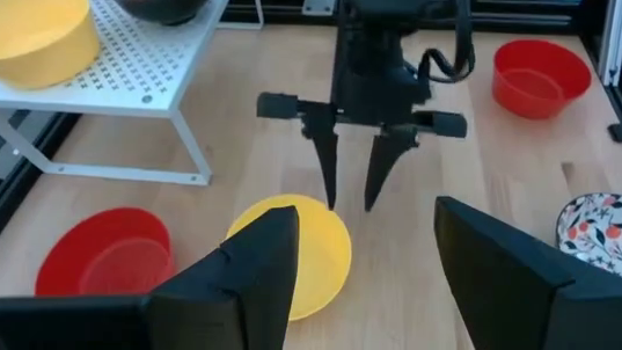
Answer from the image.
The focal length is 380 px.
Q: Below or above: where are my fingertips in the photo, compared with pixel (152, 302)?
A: above
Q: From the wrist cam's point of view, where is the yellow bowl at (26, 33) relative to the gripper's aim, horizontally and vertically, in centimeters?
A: left 31.5 centimetres and up 3.4 centimetres
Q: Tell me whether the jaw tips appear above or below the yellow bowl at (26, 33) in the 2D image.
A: below
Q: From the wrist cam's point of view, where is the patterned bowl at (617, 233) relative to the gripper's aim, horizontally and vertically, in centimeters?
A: right 27.2 centimetres and down 14.9 centimetres
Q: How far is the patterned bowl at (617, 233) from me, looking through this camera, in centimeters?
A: 36.3 centimetres
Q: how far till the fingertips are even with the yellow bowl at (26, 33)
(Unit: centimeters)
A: 29.1 centimetres
